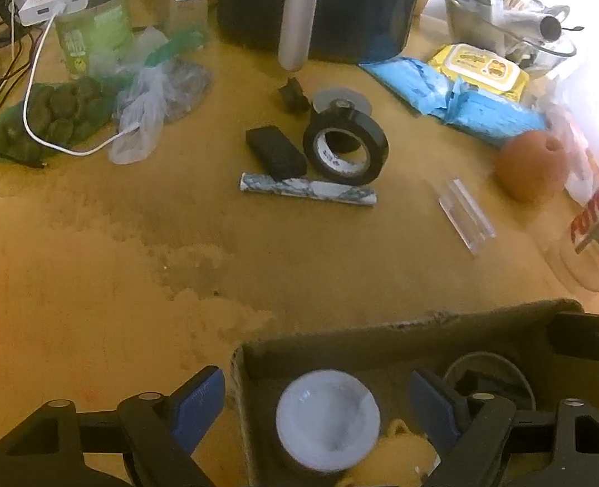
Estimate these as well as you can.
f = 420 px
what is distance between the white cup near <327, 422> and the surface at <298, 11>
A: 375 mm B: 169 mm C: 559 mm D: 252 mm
A
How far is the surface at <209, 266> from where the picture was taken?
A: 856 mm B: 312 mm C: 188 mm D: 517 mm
B
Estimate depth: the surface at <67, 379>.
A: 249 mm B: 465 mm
A
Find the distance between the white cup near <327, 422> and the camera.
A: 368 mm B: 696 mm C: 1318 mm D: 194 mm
D
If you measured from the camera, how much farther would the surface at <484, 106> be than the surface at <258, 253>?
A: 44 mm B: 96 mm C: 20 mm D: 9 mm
B
